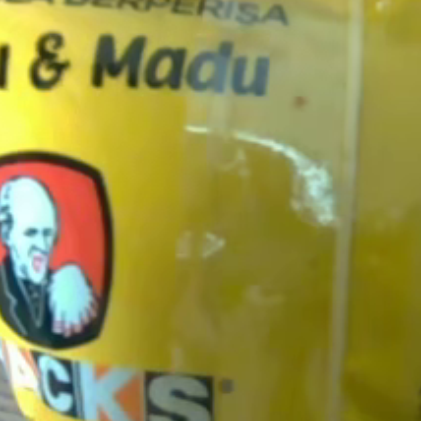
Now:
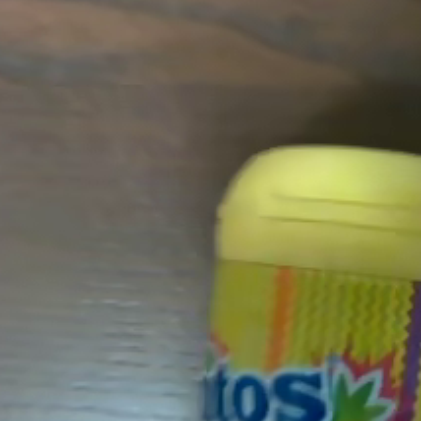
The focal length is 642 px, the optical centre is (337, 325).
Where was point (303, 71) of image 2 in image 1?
out of view
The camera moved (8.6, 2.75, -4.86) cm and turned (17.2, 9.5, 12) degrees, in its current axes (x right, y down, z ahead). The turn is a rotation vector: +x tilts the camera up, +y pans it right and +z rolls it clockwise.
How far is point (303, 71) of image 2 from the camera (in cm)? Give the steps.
Same point in image 1: out of view, so can't triangulate
Depth by eye ≈ 15.0 cm
